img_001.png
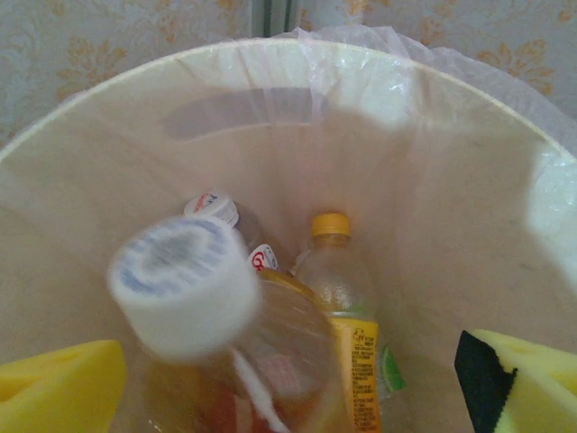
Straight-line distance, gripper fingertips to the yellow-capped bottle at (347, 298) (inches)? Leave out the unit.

6.2

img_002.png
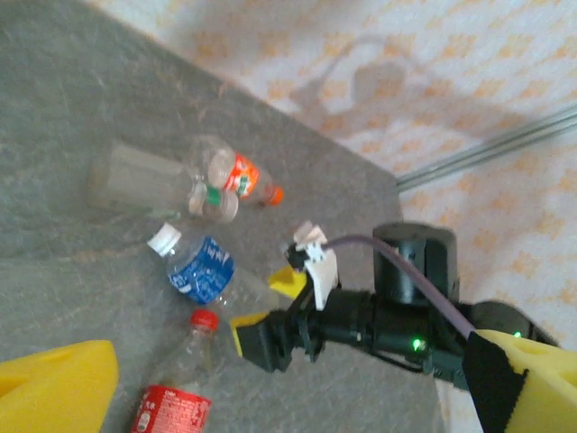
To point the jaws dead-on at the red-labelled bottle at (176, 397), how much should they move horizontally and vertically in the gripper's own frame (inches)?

left by 3.9 / down by 8.0

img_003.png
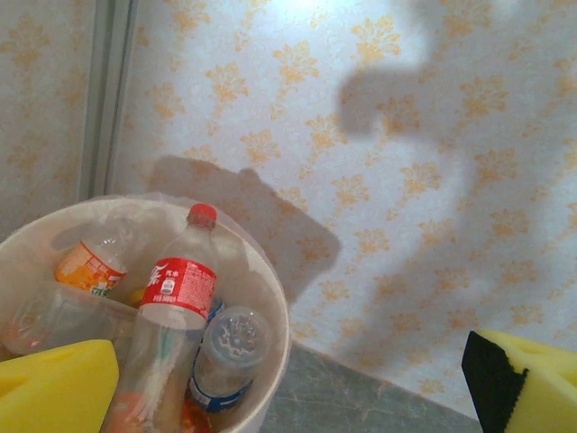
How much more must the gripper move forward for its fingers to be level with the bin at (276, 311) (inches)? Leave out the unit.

8.6

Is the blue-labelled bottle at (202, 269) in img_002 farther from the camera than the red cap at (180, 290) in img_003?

yes

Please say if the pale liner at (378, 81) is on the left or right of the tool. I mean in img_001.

right

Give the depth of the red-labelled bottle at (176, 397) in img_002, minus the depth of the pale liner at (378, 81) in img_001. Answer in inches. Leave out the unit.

5.6

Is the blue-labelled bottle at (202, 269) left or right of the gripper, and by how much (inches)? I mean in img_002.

left by 3.5

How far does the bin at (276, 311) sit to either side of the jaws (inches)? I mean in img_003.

left by 0.5

